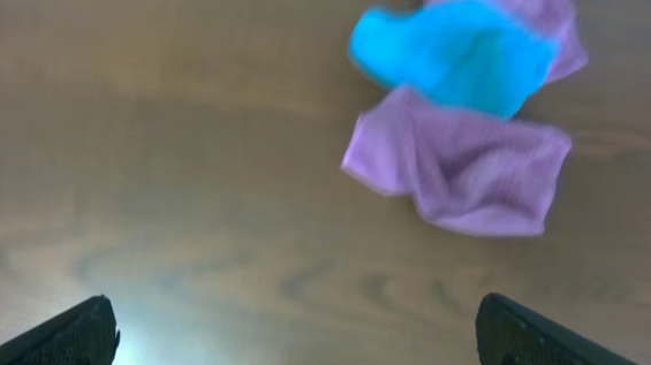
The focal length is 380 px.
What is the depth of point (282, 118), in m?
0.468
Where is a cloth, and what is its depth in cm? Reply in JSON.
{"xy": [474, 165], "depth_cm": 42.5}
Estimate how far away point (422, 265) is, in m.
0.429
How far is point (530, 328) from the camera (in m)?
0.075
